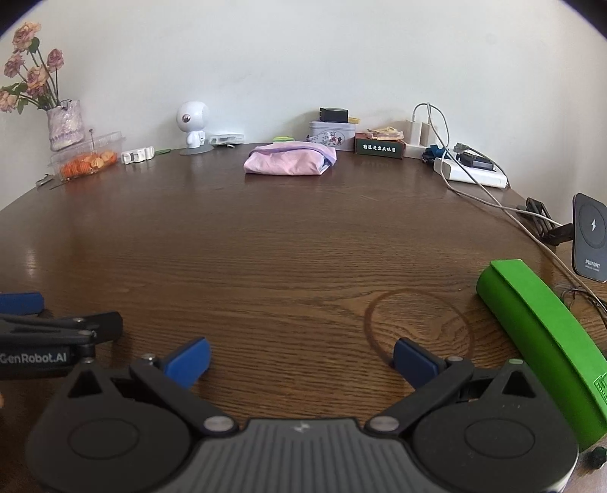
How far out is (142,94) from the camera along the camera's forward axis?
573mm

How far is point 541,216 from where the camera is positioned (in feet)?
0.937

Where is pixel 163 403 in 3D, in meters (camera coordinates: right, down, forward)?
(-0.037, 0.034, 0.063)

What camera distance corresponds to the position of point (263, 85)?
1.848 ft

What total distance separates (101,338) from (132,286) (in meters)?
0.074

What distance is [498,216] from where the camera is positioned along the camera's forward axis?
328 millimetres

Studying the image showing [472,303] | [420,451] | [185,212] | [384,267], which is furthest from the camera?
[185,212]

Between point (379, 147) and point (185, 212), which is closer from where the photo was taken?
point (185, 212)

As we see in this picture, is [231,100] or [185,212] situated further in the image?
[231,100]

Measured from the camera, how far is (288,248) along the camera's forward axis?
0.242 metres

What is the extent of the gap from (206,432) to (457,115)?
2.500ft

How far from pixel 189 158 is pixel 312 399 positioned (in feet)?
1.912

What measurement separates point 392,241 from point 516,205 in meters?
0.322

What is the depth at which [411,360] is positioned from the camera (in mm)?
112

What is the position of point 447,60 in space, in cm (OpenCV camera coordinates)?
(34.3, -51.2, 45.8)

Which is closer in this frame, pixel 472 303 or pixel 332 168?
pixel 472 303

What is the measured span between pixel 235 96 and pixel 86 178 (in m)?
0.429

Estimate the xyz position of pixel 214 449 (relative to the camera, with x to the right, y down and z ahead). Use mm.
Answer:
(-18, 35, 47)

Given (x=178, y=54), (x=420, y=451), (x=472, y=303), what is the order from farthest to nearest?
(x=178, y=54), (x=472, y=303), (x=420, y=451)

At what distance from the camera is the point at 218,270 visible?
0.216m

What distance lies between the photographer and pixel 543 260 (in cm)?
24.0

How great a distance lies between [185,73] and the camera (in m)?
0.545

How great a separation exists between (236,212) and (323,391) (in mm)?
227
